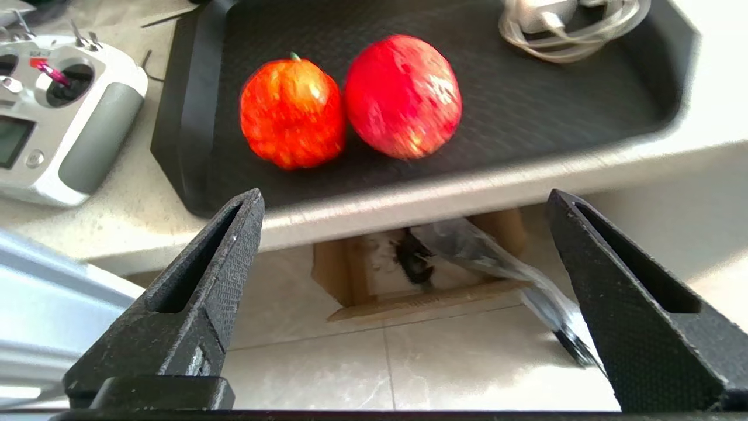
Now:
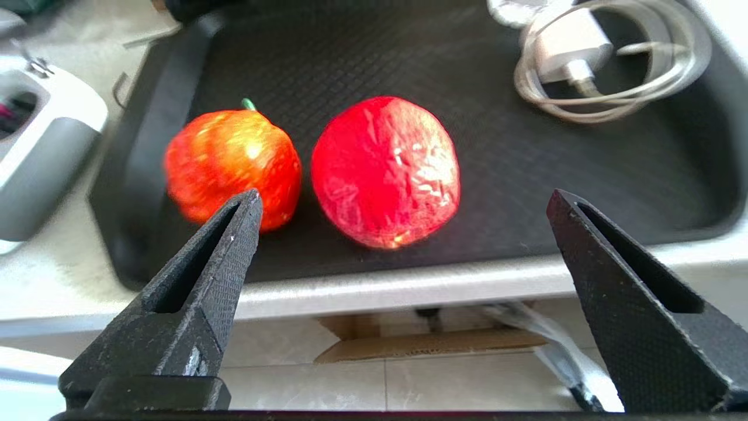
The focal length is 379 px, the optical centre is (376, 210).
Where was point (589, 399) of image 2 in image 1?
[572, 339]
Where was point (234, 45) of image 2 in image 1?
[251, 19]
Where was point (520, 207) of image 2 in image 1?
[515, 126]
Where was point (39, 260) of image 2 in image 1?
[107, 209]
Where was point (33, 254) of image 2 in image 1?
[100, 204]
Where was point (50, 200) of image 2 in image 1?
[109, 158]
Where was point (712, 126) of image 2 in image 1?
[653, 54]
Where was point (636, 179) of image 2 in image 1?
[601, 99]
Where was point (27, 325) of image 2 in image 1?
[108, 261]
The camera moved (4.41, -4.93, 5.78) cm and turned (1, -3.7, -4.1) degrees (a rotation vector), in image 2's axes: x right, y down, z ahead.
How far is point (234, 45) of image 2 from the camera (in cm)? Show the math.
In image 1: (251, 19)
Lens distortion: small
With the camera's turn undone = (251, 19) rotated by (-1, 3.7, 4.1) degrees = (292, 23)
Shift in x = 292 - 234 = 58 px
Pixels from centre = 292 - 376 = -84 px
Depth = (focal length * move right - pixels from centre * move ahead) / shift = (379 * 4.41 - (-84) * 5.78) / 58 = (1671.39 - (-485.52)) / 58 = 2156.91 / 58 = 37.2 cm
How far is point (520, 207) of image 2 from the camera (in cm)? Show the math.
In image 1: (515, 126)
Lens distortion: small
With the camera's turn undone = (515, 126) rotated by (-1, 3.7, 4.1) degrees = (549, 142)
Shift in y = 142 - 207 = -65 px
Pixels from centre = 142 - 210 = -68 px
Depth = (focal length * move down - pixels from centre * move ahead) / shift = (379 * (-4.93) - (-68) * 5.78) / (-65) = (-1868.47 - (-393.04)) / (-65) = -1475.43 / (-65) = 22.7 cm
